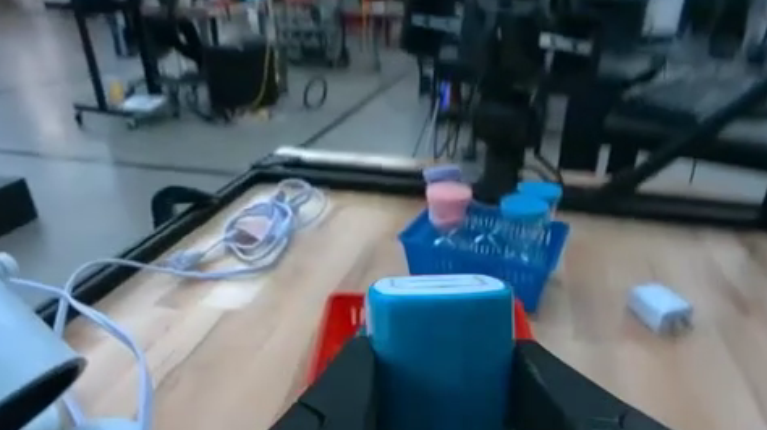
The white charger has a width of 5.9 cm.
The camera is separated from the small blue charger block at (437, 317) by 9.2 cm.
